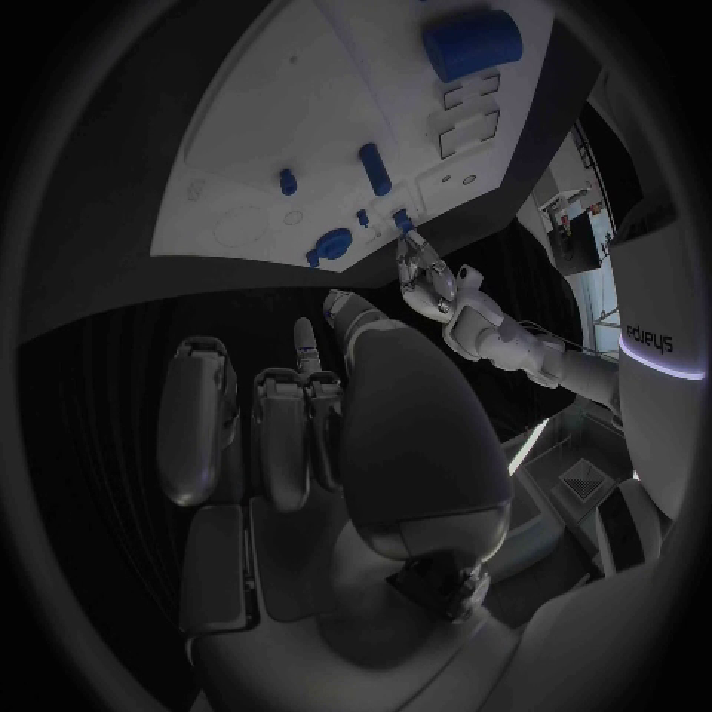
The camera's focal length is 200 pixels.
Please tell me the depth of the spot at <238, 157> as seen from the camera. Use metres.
That's 0.099 m.
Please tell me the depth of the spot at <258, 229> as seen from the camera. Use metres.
That's 0.207 m.
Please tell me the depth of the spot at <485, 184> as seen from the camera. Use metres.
That's 0.251 m.
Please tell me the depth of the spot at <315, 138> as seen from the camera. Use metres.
That's 0.113 m.
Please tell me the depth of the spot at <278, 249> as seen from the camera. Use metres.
That's 0.270 m.
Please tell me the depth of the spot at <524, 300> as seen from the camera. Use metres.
That's 1.039 m.
